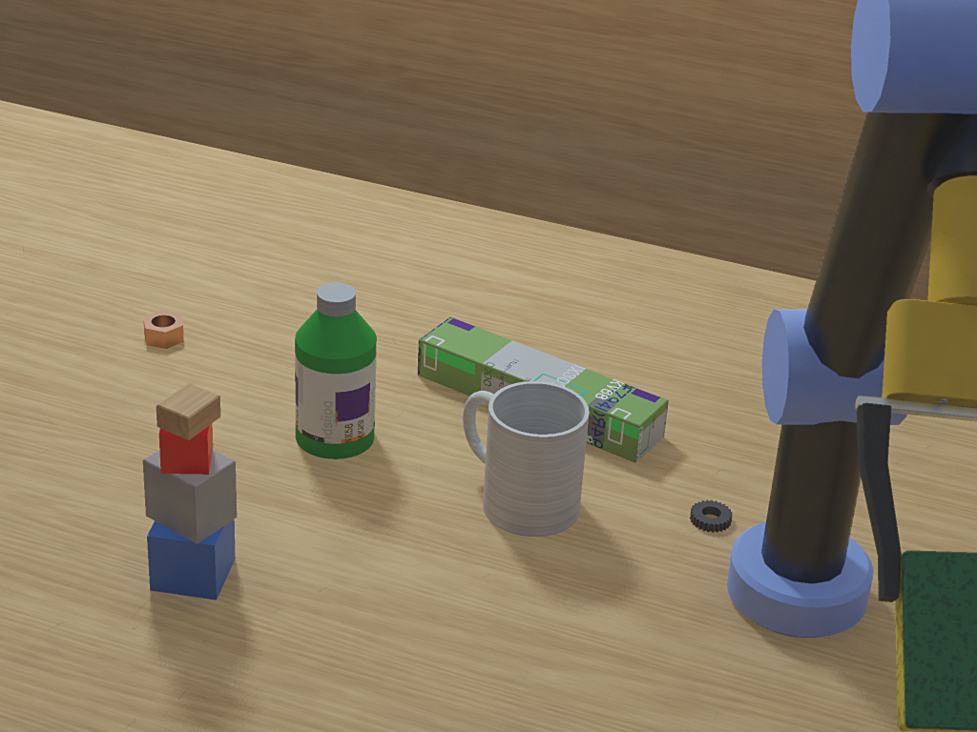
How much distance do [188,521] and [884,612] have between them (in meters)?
0.503

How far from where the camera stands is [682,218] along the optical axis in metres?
2.026

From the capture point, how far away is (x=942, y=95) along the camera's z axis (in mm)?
1036

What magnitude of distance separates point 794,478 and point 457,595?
0.256 m

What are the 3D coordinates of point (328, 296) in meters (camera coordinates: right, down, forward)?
(-0.122, -0.053, 1.449)

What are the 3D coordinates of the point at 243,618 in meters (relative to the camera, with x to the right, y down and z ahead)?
(-0.172, 0.177, 1.332)

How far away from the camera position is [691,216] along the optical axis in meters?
2.021

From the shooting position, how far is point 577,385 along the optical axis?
5.056ft

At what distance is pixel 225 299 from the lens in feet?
5.578

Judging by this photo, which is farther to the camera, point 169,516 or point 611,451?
point 611,451

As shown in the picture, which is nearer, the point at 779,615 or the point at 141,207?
the point at 779,615

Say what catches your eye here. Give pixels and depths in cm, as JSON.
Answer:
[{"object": "gear", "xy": [711, 522], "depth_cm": 144.1}]

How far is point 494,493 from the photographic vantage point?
1.424m

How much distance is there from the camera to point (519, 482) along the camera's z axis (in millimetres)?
1404

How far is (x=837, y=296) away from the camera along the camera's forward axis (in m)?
1.193

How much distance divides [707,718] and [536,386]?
300mm

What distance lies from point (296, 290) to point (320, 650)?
1.623 ft
